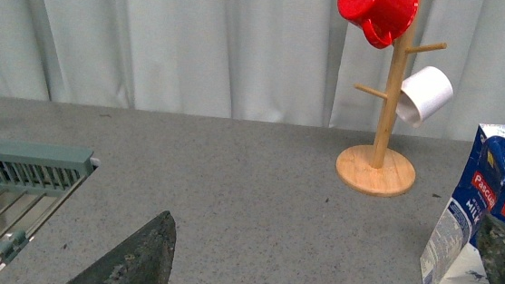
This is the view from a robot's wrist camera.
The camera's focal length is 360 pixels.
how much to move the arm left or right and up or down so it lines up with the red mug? right: 87 mm, up: 17 mm
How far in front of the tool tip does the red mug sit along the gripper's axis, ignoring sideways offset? 353 mm
